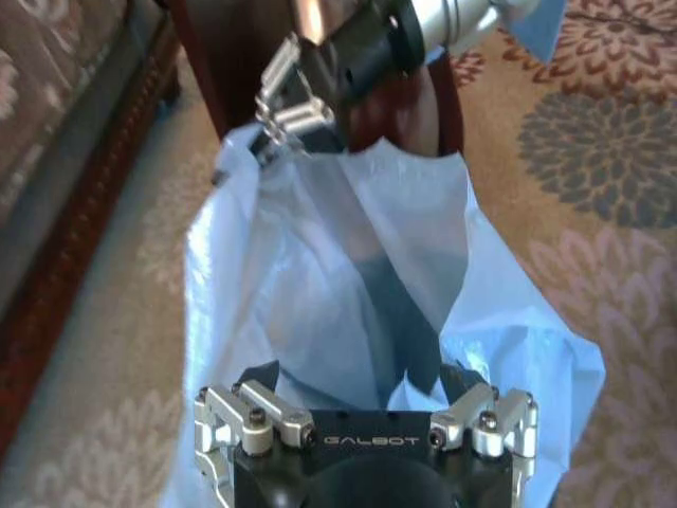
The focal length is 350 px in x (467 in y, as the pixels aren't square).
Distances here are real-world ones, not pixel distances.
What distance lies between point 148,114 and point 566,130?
41.94 inches

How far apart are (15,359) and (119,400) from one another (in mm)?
153

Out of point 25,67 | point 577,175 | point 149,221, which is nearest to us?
point 25,67

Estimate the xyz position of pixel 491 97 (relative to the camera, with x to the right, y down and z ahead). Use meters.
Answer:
(0.383, -0.305, 0.880)

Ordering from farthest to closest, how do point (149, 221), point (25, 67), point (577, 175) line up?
point (149, 221) > point (577, 175) > point (25, 67)

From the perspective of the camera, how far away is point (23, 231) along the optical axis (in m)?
0.584

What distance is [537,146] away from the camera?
0.754 m

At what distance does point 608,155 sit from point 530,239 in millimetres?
257

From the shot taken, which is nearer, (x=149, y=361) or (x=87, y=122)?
(x=149, y=361)

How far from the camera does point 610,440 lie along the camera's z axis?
442mm

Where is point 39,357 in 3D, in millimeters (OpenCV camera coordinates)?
(-501, 125, 567)

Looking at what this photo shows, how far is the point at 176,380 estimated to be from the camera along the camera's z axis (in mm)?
612

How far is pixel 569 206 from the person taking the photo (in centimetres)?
65.1

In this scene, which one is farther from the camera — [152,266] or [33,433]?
[152,266]

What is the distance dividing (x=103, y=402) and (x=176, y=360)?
135mm

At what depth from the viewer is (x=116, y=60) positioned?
86.2 cm

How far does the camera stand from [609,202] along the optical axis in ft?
2.103

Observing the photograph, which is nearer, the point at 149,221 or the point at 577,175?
the point at 577,175

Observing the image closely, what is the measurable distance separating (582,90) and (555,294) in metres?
0.500

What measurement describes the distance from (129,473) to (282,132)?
50.3 cm

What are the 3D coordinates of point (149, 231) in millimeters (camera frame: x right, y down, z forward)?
(-470, -46, 837)

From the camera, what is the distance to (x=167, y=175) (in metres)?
0.947

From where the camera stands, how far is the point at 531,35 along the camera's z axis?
461 mm
